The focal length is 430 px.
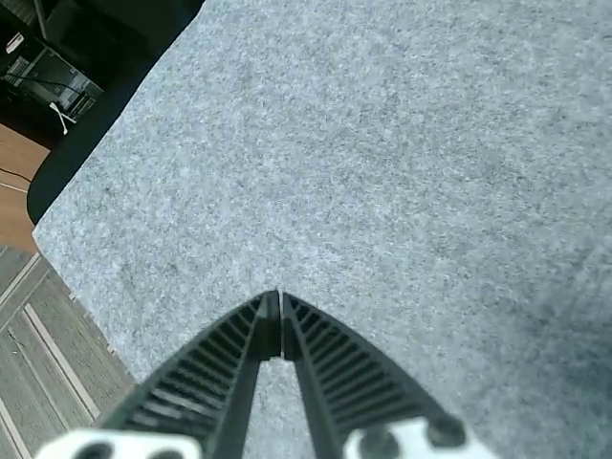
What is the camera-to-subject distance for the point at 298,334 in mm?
110

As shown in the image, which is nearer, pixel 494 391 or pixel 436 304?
pixel 494 391

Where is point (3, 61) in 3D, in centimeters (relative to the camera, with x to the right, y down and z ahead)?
(-76.8, -43.1, 109.6)

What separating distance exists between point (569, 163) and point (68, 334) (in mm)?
1251

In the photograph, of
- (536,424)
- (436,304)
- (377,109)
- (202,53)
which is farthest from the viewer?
(202,53)

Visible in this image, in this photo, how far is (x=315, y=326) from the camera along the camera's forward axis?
0.112 m

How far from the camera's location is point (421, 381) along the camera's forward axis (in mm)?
244

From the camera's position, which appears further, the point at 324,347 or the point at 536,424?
the point at 536,424

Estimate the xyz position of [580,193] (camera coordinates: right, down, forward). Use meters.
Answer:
(0.154, -0.021, 0.242)

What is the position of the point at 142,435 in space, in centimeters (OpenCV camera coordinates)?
(-2.8, 3.6, 7.6)

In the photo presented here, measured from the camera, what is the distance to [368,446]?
74 mm

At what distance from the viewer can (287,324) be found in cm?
11.9

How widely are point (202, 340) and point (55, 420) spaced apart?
1250 millimetres

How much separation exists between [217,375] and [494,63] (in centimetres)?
27.5

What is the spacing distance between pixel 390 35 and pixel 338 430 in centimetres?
30.5

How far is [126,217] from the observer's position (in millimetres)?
361

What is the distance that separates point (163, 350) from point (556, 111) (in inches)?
11.86

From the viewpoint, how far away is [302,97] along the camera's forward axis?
1.092ft

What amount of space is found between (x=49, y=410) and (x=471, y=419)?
121.3 cm

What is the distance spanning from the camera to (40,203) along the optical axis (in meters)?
0.826

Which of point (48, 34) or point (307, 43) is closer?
point (307, 43)

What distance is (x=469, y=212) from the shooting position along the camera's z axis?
0.261 m

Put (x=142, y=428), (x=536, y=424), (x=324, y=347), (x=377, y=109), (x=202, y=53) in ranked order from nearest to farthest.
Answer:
(x=142, y=428) → (x=324, y=347) → (x=536, y=424) → (x=377, y=109) → (x=202, y=53)
